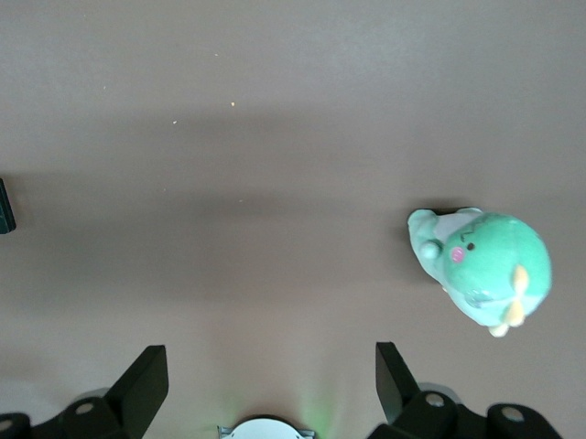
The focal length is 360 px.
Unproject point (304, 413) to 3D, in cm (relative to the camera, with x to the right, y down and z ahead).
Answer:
(1.7, 36.5, 66.4)

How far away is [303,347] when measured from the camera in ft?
1.982

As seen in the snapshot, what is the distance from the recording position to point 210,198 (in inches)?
20.03

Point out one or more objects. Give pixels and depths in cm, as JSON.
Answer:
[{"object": "plush dinosaur", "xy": [482, 270], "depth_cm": 35.3}]

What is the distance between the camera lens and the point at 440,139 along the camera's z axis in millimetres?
463

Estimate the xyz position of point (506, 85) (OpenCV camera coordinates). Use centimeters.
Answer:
(26.2, -16.8, 43.6)

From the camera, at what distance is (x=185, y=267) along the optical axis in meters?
0.553

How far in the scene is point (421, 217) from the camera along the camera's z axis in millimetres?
483

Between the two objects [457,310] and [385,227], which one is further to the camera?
[457,310]

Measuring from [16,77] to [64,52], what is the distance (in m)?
0.077

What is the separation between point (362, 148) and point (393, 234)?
13.6 centimetres

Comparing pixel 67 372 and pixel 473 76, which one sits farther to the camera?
pixel 67 372

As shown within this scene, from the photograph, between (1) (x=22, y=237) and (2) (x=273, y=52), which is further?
(1) (x=22, y=237)

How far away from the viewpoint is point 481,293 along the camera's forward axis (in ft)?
1.175

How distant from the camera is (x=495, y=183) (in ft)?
1.583

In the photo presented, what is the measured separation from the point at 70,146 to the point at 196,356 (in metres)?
0.392

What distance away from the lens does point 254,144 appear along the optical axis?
0.476 metres

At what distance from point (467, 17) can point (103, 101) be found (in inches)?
18.24
